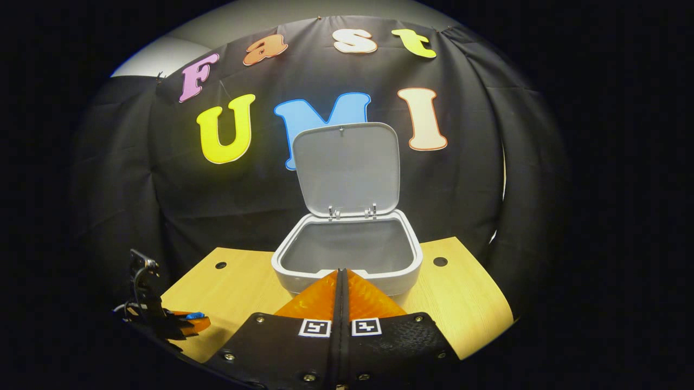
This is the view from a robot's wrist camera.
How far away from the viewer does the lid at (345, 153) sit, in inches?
12.2in
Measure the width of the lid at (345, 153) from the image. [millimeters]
203mm
